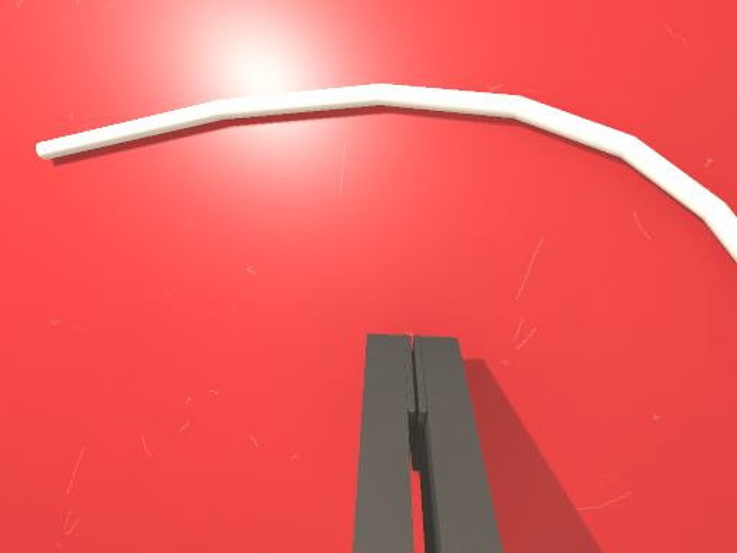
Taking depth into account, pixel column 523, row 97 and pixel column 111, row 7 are 14.4 centimeters apart.
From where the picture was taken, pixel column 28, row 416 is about 16.2 centimeters away.
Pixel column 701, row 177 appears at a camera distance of 11.7 centimeters.
